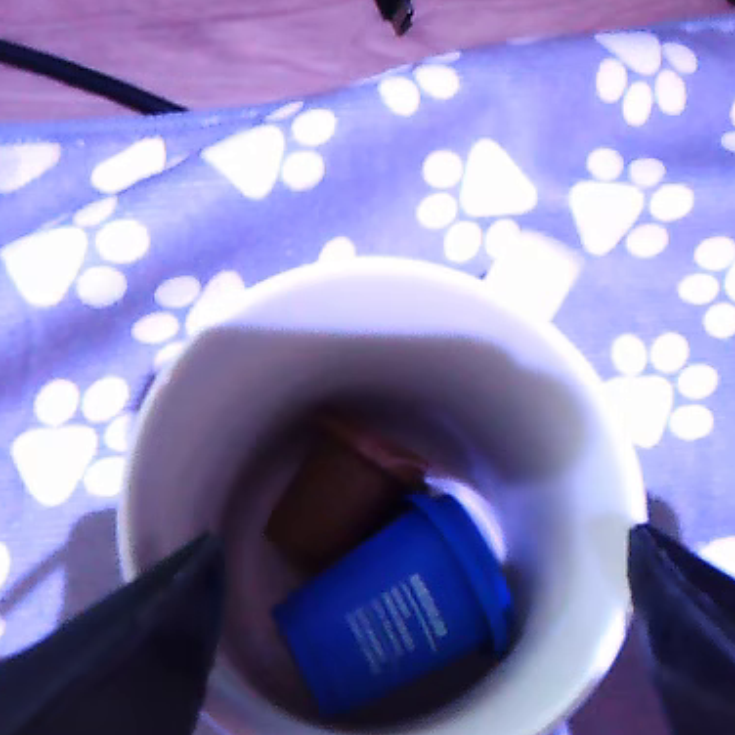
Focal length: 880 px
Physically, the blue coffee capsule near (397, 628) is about 1.7 inches in length.
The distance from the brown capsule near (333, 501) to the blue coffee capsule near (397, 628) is 1.4 inches.
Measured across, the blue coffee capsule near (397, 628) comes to 1.1 inches.
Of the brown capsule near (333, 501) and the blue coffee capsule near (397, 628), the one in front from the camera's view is the blue coffee capsule.
